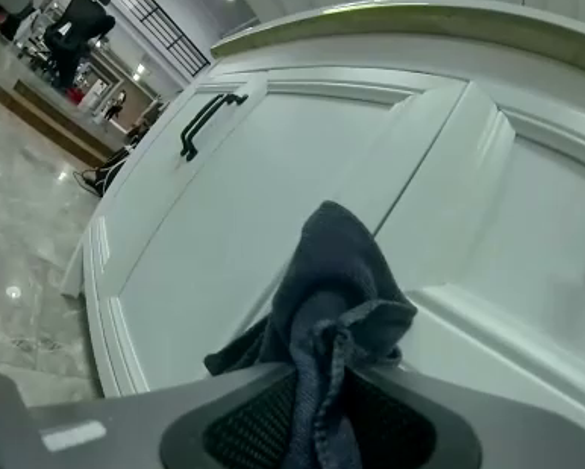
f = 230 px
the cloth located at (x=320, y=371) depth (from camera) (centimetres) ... 9
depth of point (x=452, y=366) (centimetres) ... 8
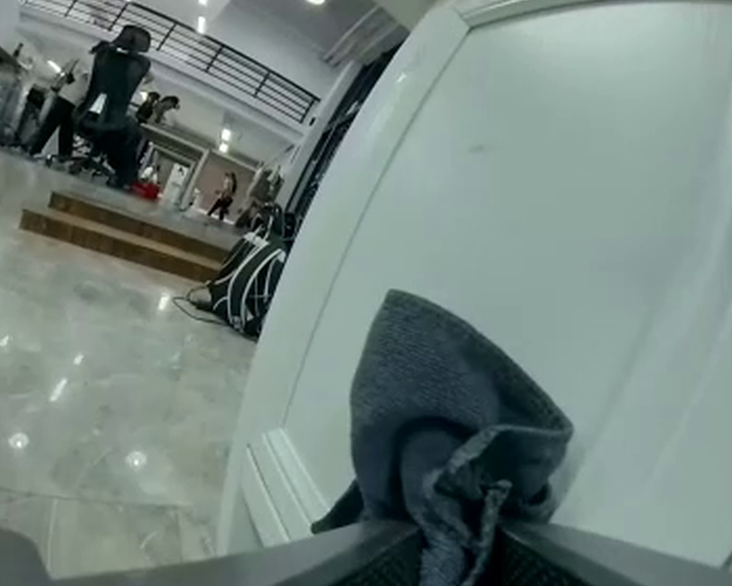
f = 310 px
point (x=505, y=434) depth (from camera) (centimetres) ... 8
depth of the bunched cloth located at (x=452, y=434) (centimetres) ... 9
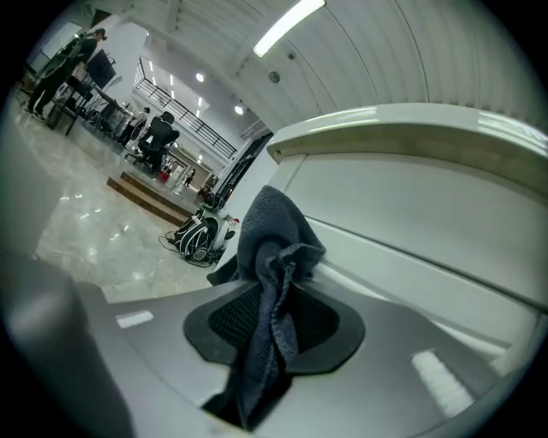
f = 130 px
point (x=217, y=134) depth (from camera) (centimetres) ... 516
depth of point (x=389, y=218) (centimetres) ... 8
